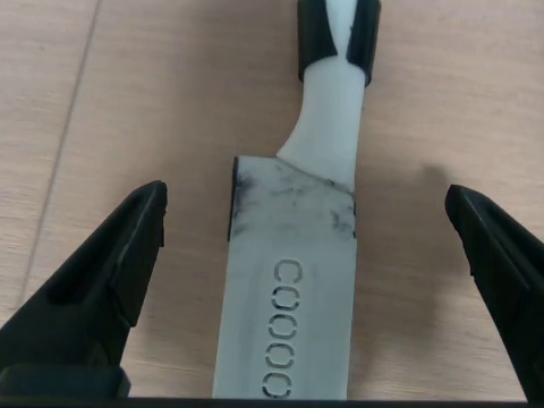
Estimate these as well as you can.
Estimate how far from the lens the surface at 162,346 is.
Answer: ~5.2 in
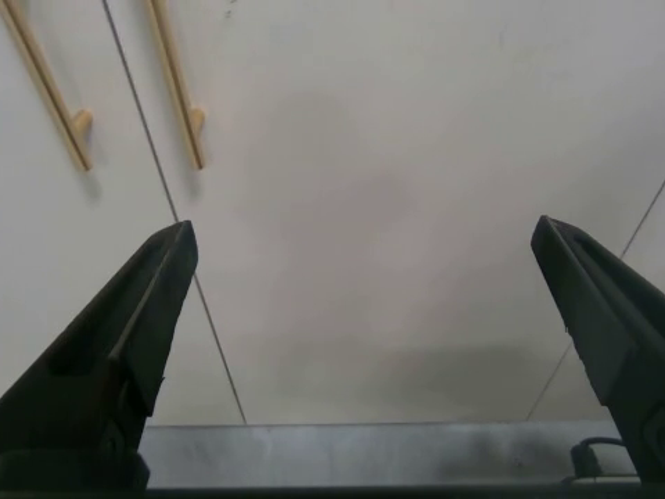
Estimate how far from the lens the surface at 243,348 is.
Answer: ~18.9 in
